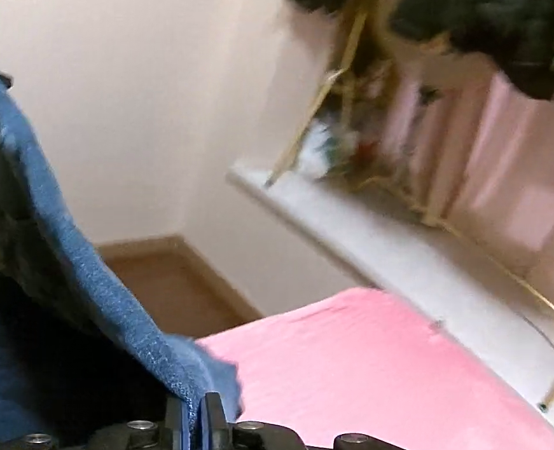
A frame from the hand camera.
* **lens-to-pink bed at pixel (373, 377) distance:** 76 cm.
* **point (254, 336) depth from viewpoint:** 75 cm.
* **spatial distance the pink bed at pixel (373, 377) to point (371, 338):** 12 cm.
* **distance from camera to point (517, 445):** 73 cm.
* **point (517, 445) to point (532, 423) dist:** 11 cm.
